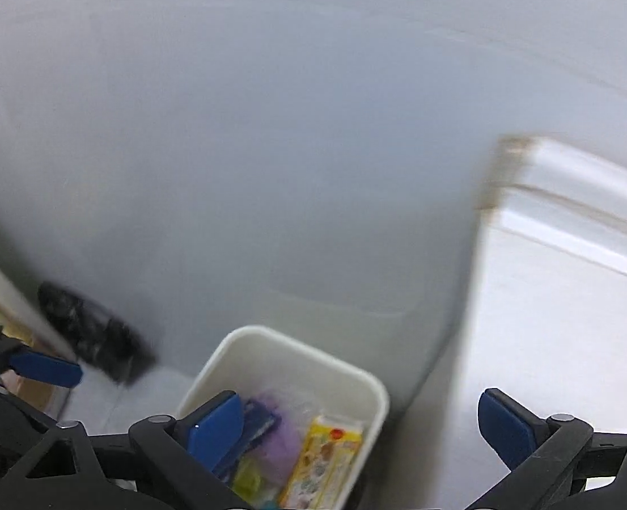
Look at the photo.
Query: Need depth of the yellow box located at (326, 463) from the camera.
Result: approx. 533 millimeters
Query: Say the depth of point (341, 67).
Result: approx. 285 millimeters
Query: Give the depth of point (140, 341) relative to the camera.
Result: approx. 878 millimeters
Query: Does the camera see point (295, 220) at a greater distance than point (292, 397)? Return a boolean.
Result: false
